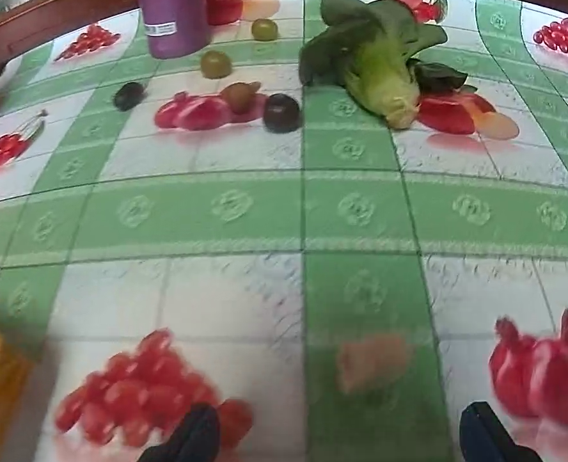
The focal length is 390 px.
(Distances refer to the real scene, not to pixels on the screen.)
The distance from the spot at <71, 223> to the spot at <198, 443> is 18.0 centimeters.
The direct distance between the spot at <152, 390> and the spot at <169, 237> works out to 8.2 centimeters.
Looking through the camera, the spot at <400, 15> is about 24.9 centimeters away.
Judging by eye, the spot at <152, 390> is 15.3 centimeters from the camera.
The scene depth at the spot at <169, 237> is 20.4 centimeters.
